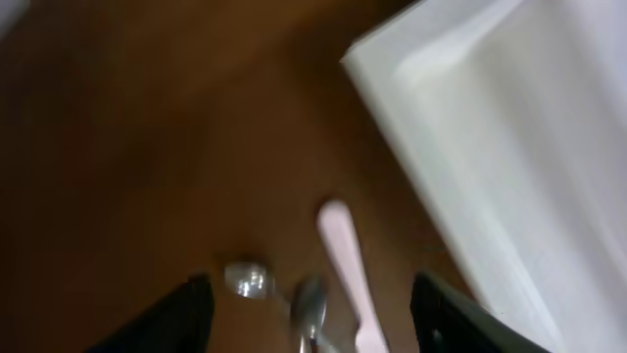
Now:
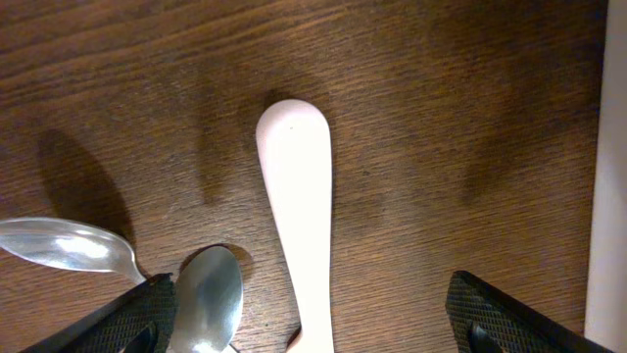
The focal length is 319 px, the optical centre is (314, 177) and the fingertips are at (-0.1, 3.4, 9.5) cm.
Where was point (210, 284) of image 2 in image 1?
[311, 301]
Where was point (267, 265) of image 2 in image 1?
[336, 285]
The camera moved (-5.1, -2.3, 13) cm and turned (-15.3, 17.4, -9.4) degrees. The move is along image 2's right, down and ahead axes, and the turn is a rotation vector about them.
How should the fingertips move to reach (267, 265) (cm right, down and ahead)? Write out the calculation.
In image 1: (336, 285)
Lens distortion: small
Without the rotation = (336, 285) rotated by (15.3, -17.4, 9.4) degrees = (228, 192)
Disparity in y = 192 - 265 = -73 px
Pixels from centre = 192 - 177 = 15 px
Depth = (focal length × move down - pixels from centre × move ahead) / disparity = (319 × (-2.3) - 15 × 13) / (-73) = (-733.7 - 195) / (-73) = -928.7 / (-73) = 12.7 cm
Right of the camera = (x - centre x) × depth / focal length = (267 - 314) × 12.7 / 319 = -1.9 cm
Down from the camera = (y - centre y) × depth / focal length = (265 - 177) × 12.7 / 319 = 3.5 cm
Offset = (right, down, depth) - fingertips = (-1.9, 3.5, 12.7) - (-0.1, 3.4, 9.5) = (-1.8, 0.1, 3.2) cm
Between the fingers? no
